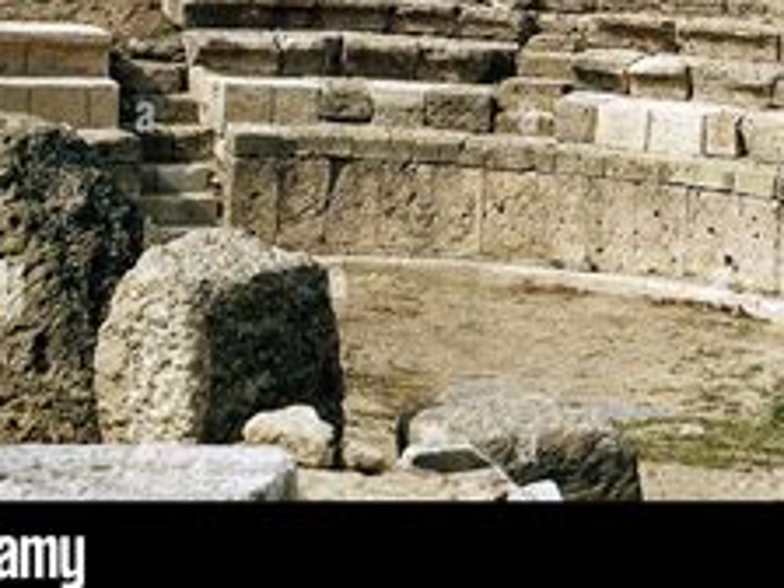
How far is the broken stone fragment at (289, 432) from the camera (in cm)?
975.0
